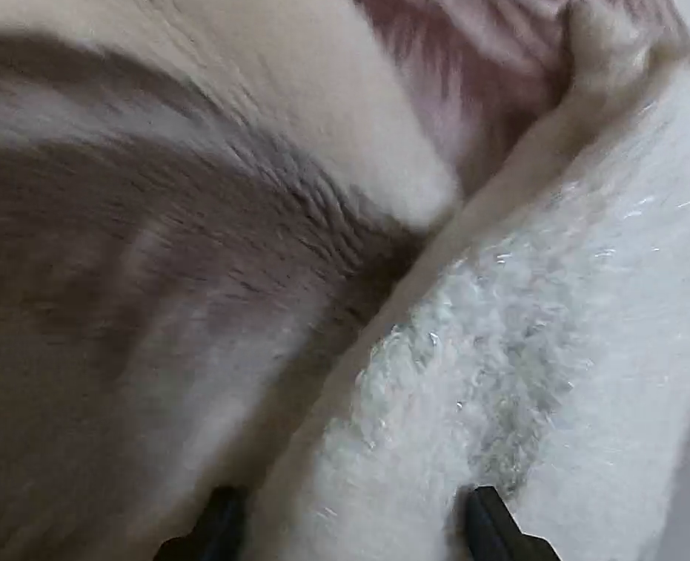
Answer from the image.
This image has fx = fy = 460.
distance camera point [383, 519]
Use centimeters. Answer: 8
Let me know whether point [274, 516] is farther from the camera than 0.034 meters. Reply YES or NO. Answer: YES.
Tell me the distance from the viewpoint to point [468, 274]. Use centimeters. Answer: 10
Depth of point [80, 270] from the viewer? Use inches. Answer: 3
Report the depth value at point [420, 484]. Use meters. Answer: 0.09
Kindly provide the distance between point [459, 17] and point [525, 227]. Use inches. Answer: 4
